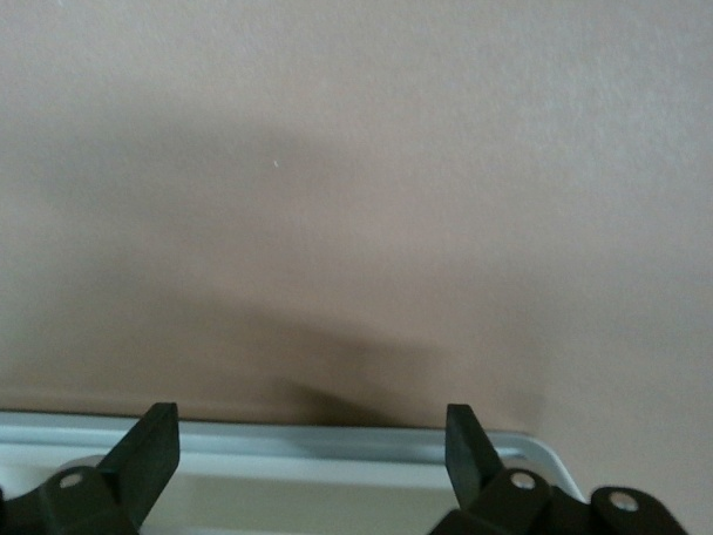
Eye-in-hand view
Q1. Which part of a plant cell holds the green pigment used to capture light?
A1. The chloroplast

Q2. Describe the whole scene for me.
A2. A plain beige-brown surface with soft shadows fills most of the view. Along the bottom is a pale object with a raised, rounded rim, and two black gripper fingers reach in from the lower corners.

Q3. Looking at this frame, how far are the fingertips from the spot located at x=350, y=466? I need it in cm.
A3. about 3.7 centimetres

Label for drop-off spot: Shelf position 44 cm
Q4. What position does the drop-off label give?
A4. 44 cm

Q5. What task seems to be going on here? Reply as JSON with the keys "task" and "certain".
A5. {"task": "unclear; the gripper is open and holding nothing", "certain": false}

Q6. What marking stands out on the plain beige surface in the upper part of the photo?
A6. A tiny white speck

